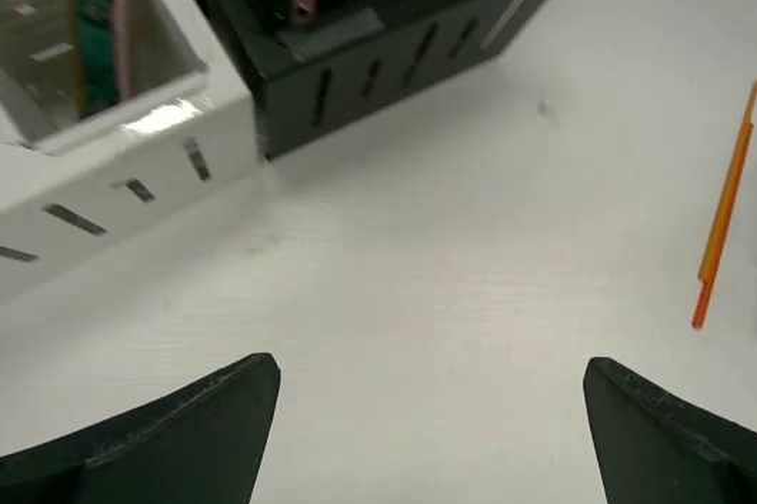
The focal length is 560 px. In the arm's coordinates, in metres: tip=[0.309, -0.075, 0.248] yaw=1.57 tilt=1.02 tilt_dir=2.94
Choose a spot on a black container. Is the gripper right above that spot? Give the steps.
Black container: at (397, 29)
Going straight down, the gripper lands at: (334, 364)
Error right in the image ≈ 0.009 m
Error up in the image ≈ 0.155 m
Image right, in the arm's axes = (cos(yaw), sin(yaw)) = (cos(1.57), sin(1.57)) = (0.001, 1.000)
Image up, in the arm's axes = (-sin(yaw), cos(yaw)) = (-1.000, 0.001)
Move = error right × image right + error up × image up = 0.009 × (0.001, 1.000) + 0.155 × (-1.000, 0.001) = (-0.155, 0.009) m
Goal = tip + move = (0.309, -0.075) + (-0.155, 0.009) = (0.154, -0.066) m
Distance to move = √((-0.155)² + 0.009²) = 0.155 m
Lined up (within 0.02 m)? 0.155 ≥ 0.02, so no
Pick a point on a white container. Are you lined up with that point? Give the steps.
White container: at (83, 183)
Going straight down, the gripper lands at: (334, 364)
Error right in the image ≈ -0.116 m
Error up in the image ≈ 0.072 m
Image right, in the arm's axes = (cos(yaw), sin(yaw)) = (cos(1.57), sin(1.57)) = (0.001, 1.000)
Image up, in the arm's axes = (-sin(yaw), cos(yaw)) = (-1.000, 0.001)
Move = error right × image right + error up × image up = -0.116 × (0.001, 1.000) + 0.072 × (-1.000, 0.001) = (-0.072, -0.116) m
Goal = tip + move = (0.309, -0.075) + (-0.072, -0.116) = (0.237, -0.191) m
Distance to move = √((-0.072)² + (-0.116)²) = 0.137 m
Lined up (within 0.02 m)? 0.137 ≥ 0.02, so no
